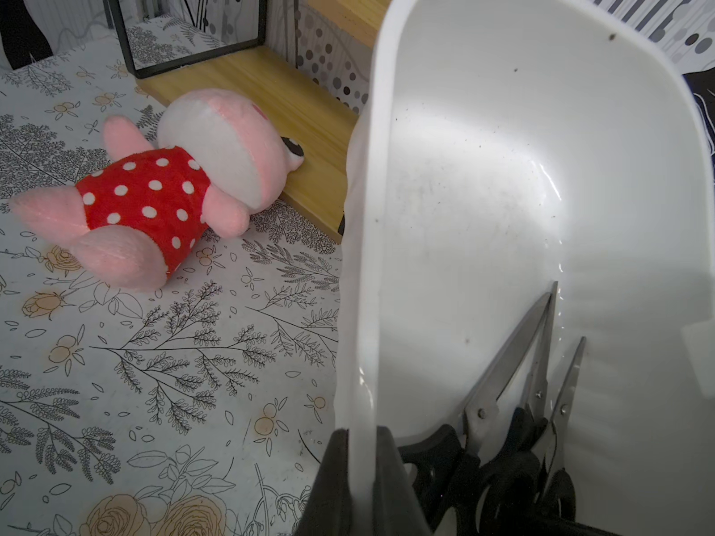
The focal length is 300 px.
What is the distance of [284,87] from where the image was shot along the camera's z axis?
0.403 metres

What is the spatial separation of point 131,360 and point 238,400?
0.075 meters

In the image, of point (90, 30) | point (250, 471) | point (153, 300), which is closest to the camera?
point (250, 471)

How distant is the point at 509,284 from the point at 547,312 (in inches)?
1.08

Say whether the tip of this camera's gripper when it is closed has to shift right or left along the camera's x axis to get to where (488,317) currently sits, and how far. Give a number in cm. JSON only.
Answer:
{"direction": "right", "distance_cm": 6.4}

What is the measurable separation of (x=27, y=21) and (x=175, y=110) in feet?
0.931

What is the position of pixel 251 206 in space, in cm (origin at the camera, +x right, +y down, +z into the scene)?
(-8.3, -4.6, 23.9)

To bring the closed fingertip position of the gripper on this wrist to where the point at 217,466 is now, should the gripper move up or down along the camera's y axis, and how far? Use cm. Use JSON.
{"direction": "down", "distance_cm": 6.5}

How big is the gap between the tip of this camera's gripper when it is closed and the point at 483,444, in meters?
0.074

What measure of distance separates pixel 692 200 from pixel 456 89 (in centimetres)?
11.1

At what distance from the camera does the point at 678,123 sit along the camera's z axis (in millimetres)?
126

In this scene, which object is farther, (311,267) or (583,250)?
(311,267)

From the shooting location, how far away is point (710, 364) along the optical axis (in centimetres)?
12.6

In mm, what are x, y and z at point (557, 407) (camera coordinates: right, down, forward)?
(102, 67, 154)

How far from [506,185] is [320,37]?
0.393 m

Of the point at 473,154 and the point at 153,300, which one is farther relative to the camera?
the point at 153,300

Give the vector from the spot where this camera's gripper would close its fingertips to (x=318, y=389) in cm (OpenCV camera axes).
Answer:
(-2.9, 3.6, 13.5)

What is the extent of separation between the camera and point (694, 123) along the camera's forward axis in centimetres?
12.4

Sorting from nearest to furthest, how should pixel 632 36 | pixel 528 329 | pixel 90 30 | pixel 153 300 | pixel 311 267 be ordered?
pixel 632 36, pixel 528 329, pixel 153 300, pixel 311 267, pixel 90 30

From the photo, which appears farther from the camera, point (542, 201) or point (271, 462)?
point (271, 462)

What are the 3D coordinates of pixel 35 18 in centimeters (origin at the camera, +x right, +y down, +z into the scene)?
(-35.9, -26.0, 33.7)

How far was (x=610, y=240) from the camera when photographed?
0.505 feet

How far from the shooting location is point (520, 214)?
0.526 ft

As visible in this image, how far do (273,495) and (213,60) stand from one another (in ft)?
1.459

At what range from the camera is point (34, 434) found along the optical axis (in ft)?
0.551

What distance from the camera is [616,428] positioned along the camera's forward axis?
14.5 cm

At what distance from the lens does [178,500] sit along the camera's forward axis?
0.572 feet
